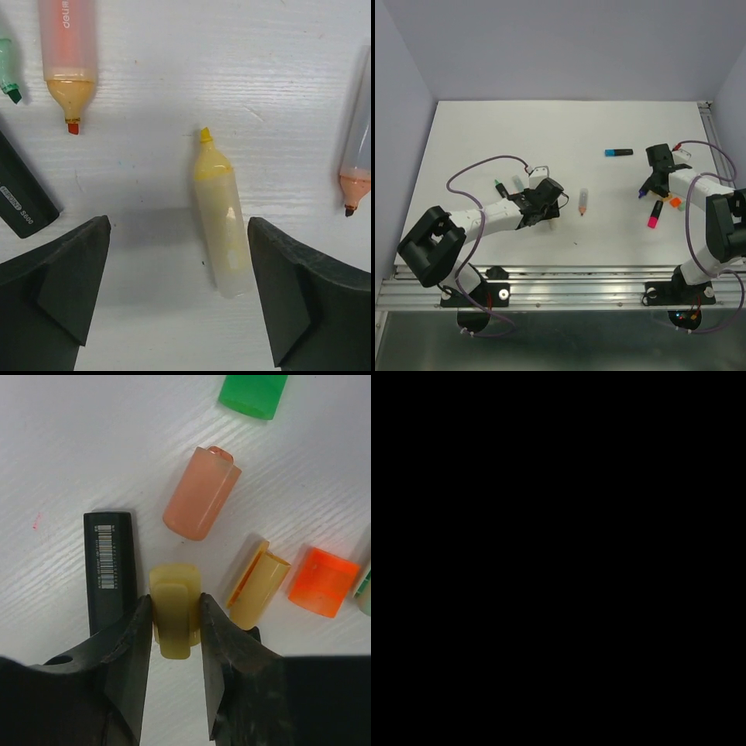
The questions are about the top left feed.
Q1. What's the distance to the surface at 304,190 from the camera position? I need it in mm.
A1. 187 millimetres

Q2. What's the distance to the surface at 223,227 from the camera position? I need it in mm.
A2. 171 millimetres

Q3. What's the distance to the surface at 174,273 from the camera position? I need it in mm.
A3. 186 millimetres

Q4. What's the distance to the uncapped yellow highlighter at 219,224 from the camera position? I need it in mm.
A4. 170 millimetres

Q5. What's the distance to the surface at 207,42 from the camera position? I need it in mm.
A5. 160 millimetres

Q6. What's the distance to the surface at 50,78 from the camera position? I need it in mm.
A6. 142 millimetres

